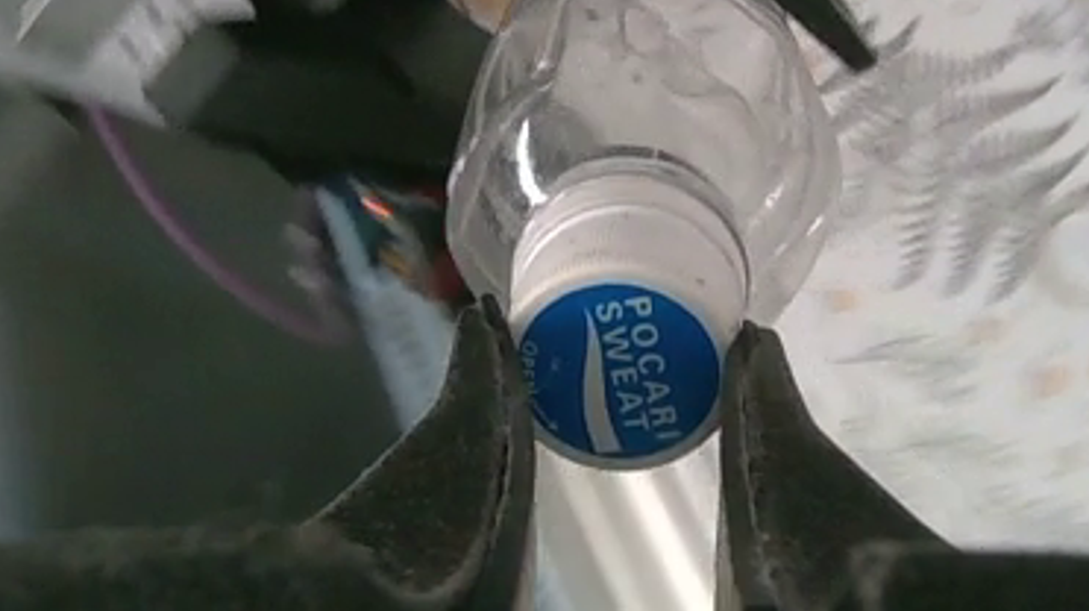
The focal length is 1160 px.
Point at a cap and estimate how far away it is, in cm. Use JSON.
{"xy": [629, 292], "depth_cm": 13.5}
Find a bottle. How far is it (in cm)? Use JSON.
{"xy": [647, 160], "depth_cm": 16.2}
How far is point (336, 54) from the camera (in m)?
0.206
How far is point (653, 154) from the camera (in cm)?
16.5
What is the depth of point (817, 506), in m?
0.087
